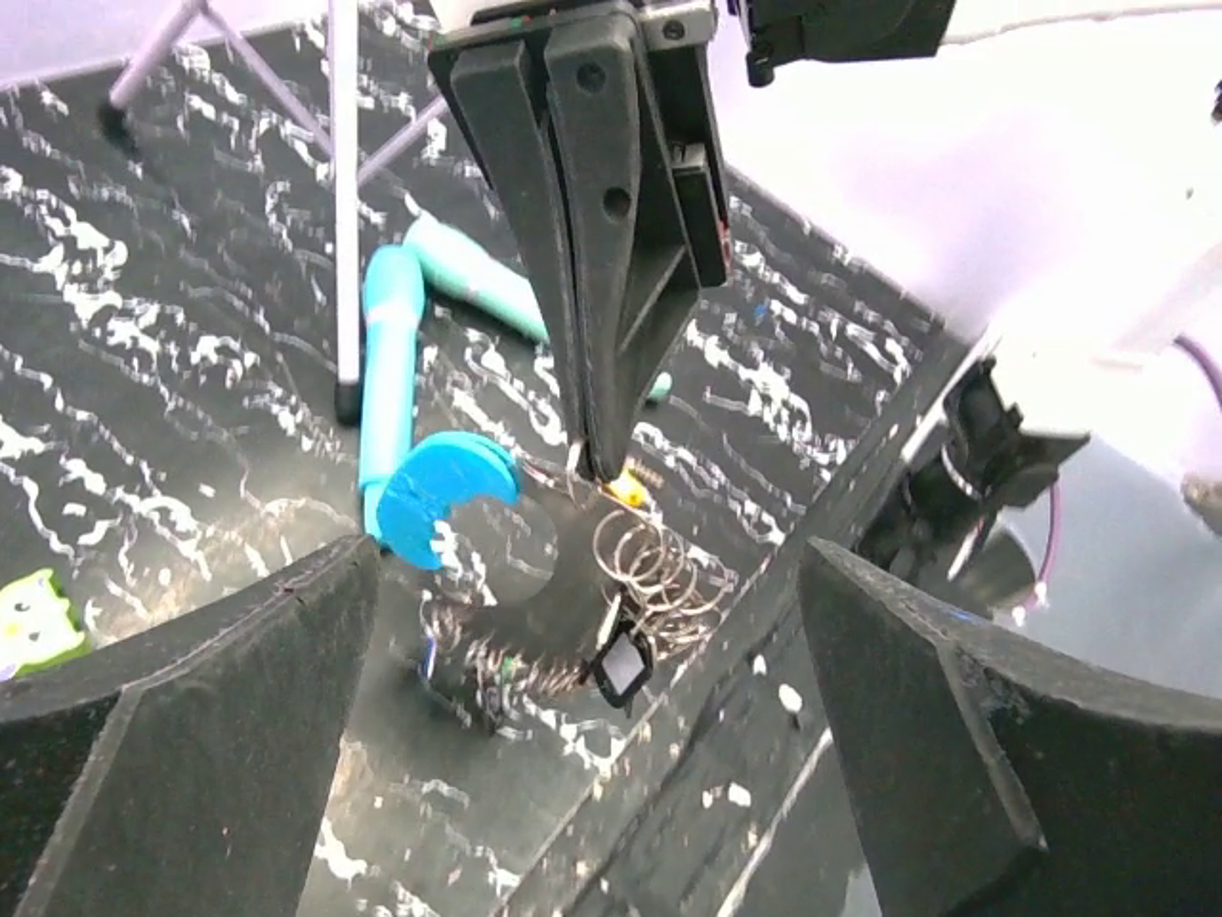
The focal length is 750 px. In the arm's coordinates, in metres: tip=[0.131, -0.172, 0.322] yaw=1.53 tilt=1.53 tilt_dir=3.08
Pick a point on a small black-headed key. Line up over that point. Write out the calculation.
Small black-headed key: at (625, 667)
Spot straight below the gripper: (424, 845)
Gap right in the image: about 0.047 m
Gap up in the image: about 0.027 m
Image right, in the arm's axes = (cos(yaw), sin(yaw)) = (cos(1.53), sin(1.53)) = (0.041, 0.999)
Image up, in the arm's axes = (-sin(yaw), cos(yaw)) = (-0.999, 0.041)
Move = gap right * image right + gap up * image up = 0.047 * (0.041, 0.999) + 0.027 * (-0.999, 0.041) = (-0.025, 0.048) m
Goal = tip + move = (0.131, -0.172) + (-0.025, 0.048) = (0.106, -0.124) m
Length of the move = sqrt((-0.025)^2 + 0.048^2) = 0.054 m
Already lined up (within 0.02 m)? 0.054 >= 0.02, so no
